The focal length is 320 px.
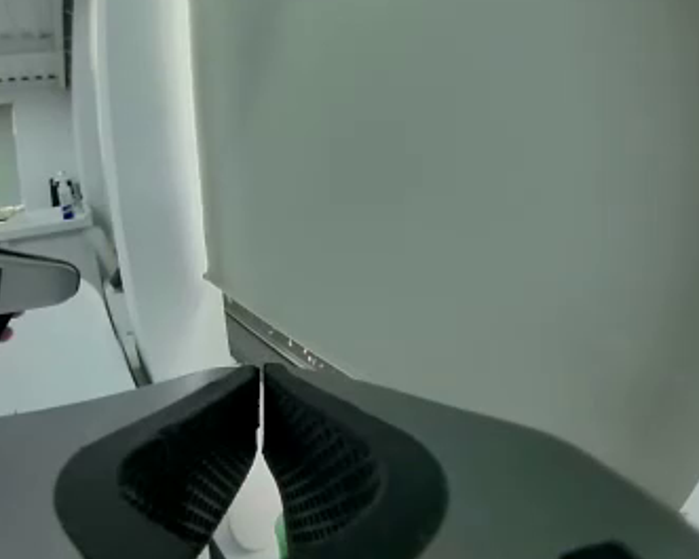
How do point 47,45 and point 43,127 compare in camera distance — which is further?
point 43,127

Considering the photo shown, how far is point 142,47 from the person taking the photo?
439 millimetres

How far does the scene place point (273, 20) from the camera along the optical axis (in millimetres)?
317

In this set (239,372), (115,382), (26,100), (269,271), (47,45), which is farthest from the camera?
(26,100)

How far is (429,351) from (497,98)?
220 millimetres

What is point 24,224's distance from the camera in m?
1.06

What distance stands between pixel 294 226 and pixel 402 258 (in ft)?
0.53

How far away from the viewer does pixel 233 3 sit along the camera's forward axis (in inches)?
14.04

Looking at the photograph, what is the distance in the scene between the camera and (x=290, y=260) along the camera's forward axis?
432mm

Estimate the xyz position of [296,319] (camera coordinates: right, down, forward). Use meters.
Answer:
(-0.073, 0.058, 0.456)

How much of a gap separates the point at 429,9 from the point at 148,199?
1.988ft

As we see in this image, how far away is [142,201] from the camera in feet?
1.80

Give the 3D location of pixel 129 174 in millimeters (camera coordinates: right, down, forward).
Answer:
(-436, -202, 513)

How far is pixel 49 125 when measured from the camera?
3.12 meters

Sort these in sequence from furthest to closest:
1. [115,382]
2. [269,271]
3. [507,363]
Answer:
[115,382], [269,271], [507,363]

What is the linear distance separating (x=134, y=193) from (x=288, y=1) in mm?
480

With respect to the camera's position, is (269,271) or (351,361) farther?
(269,271)

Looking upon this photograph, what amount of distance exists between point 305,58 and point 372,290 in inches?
10.67

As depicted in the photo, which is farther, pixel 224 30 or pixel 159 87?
pixel 159 87

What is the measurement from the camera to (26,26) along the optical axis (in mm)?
1623

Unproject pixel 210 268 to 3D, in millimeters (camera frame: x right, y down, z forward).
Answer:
(-307, -16, 671)

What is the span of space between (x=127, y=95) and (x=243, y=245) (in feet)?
1.31

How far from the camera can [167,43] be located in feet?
1.55
